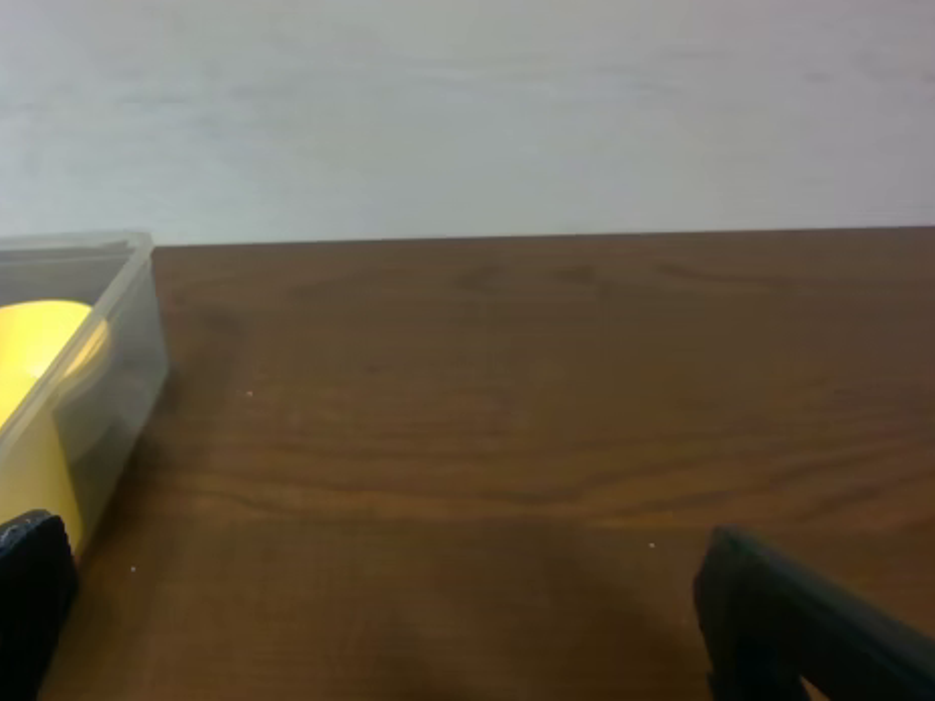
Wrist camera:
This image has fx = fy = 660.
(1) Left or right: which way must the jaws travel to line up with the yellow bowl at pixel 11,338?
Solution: Pretty sure it's left.
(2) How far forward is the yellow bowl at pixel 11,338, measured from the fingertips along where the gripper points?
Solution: 11.1 inches.
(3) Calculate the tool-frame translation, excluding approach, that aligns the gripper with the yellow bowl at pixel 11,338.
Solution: The gripper should go 8.7 inches left and 3.7 inches down.
